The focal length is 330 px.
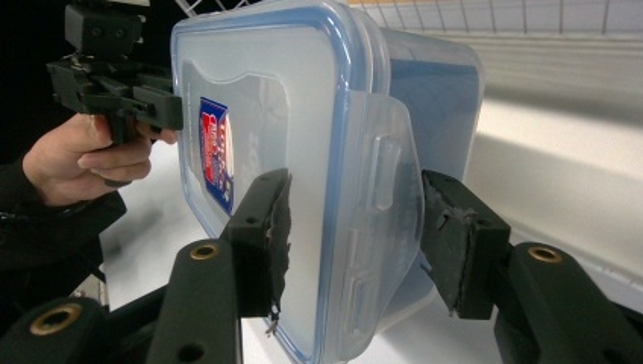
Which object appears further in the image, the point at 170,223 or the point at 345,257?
the point at 170,223

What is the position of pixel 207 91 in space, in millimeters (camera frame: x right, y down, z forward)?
(-61, -48, 177)

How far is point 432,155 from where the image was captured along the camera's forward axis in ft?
0.364

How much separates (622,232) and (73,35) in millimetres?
366

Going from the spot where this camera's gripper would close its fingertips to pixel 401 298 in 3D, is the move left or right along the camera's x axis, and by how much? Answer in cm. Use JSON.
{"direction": "right", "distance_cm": 2.2}

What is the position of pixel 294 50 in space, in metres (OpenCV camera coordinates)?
(-0.007, -0.035, 0.087)

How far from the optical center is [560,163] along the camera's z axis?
186mm

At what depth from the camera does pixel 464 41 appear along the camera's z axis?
0.294 metres

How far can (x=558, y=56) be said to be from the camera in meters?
0.232

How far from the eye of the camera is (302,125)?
0.089 meters

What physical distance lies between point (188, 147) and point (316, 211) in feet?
0.542

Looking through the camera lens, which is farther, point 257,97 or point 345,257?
point 257,97

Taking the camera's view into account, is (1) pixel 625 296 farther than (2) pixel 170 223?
No

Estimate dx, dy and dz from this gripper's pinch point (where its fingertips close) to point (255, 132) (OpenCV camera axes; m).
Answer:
(-0.033, -0.025, 0.010)

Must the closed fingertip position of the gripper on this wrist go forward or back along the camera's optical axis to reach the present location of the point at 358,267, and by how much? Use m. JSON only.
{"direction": "back", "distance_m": 0.025}

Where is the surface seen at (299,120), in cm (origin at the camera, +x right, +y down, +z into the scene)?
(-0.6, -1.7, 9.0)

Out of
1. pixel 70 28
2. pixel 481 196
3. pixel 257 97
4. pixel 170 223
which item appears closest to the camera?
pixel 257 97

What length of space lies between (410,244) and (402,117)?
40mm

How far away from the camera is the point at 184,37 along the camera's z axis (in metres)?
0.194

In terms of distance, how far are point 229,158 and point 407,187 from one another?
0.099 metres

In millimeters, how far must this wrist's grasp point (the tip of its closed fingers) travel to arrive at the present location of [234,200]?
74

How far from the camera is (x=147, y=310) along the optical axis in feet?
0.201

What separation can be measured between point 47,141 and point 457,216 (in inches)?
13.19

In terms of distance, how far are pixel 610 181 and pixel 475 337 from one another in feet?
0.348

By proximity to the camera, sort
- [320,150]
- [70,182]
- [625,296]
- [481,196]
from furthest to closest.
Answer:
[70,182] → [481,196] → [625,296] → [320,150]

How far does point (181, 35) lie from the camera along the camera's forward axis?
0.196 meters

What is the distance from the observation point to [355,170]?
0.261ft
